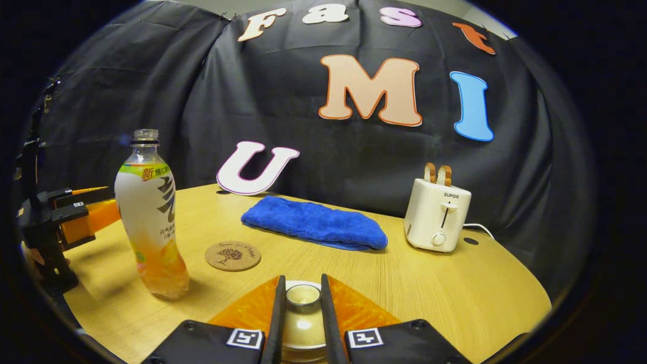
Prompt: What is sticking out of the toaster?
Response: two brown slices

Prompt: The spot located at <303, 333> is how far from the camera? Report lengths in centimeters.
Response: 8.8 centimetres

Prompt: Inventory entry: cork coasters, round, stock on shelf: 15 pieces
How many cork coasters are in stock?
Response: The inventory lists 15 pieces of round cork coasters.

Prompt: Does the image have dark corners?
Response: Yes, the wide-angle view leaves the corners black.

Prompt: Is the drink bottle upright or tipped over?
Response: upright

